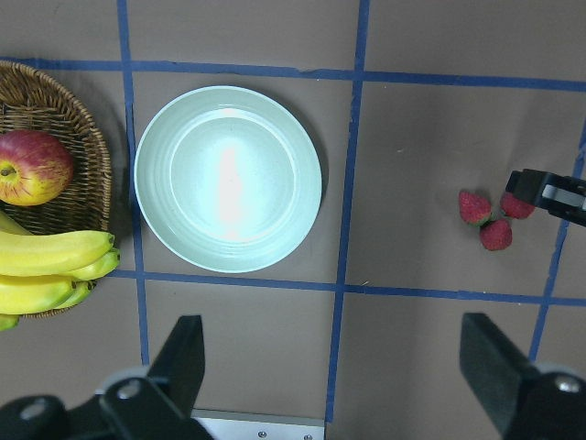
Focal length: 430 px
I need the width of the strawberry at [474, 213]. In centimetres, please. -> 3.3
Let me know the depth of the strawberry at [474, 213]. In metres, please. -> 0.445
